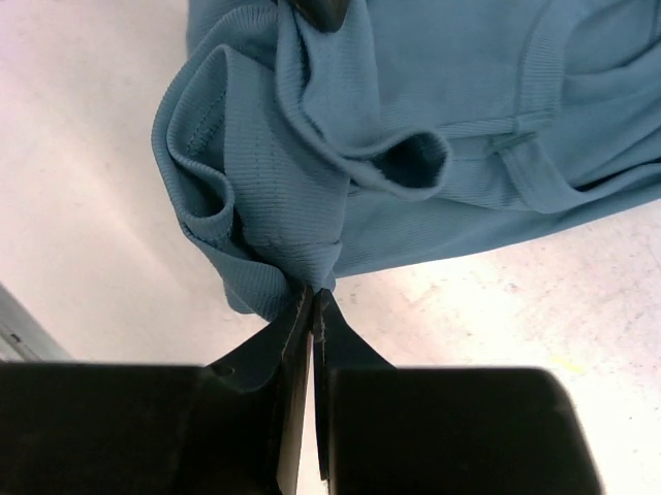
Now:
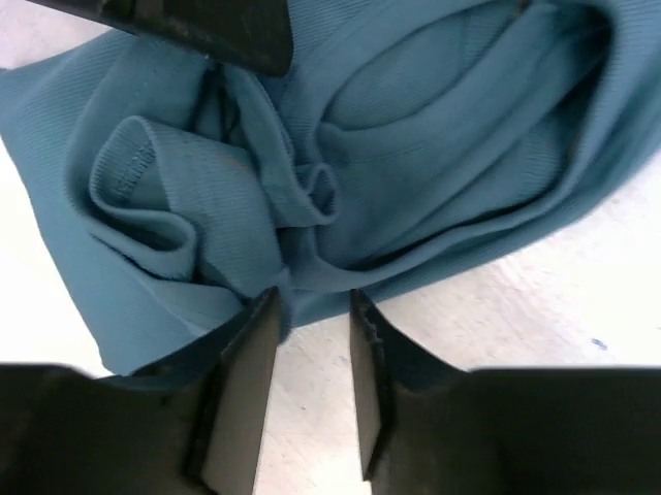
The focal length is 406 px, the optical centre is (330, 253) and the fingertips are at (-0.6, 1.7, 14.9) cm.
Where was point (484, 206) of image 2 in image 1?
[656, 153]
